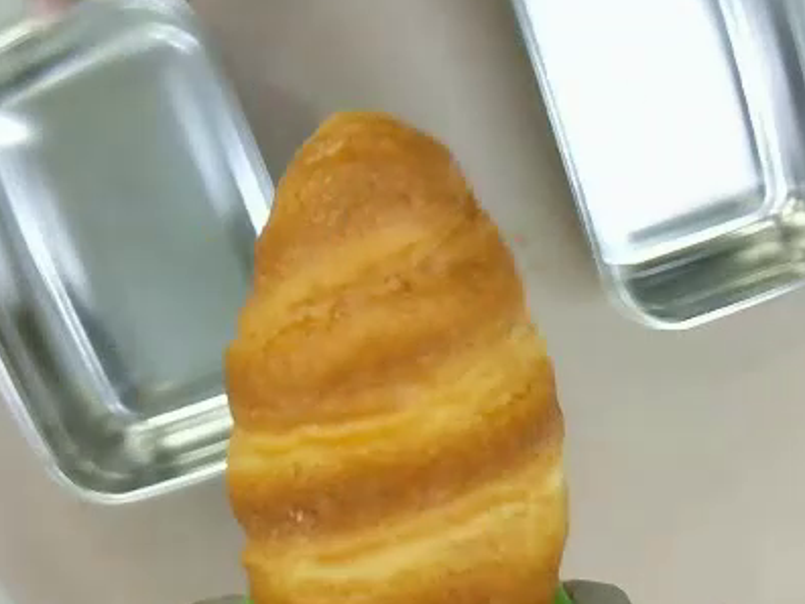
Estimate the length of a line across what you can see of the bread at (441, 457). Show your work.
Actual span ≈ 4.9 cm
Edges: (228, 461), (559, 455)
Span in pixels = √((559 - 228)² + (461 - 455)²) = 331 px
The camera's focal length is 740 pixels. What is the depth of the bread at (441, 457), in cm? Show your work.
Depth = focal length × actual span / span in pixels = 740 × 4.9 / 331 = 11.0 cm
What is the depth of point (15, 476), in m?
0.345
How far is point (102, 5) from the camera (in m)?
0.231
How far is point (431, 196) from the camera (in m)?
0.104
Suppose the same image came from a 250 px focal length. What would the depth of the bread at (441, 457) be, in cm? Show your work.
Depth = focal length × actual span / span in pixels = 250 × 4.9 / 331 = 3.7 cm
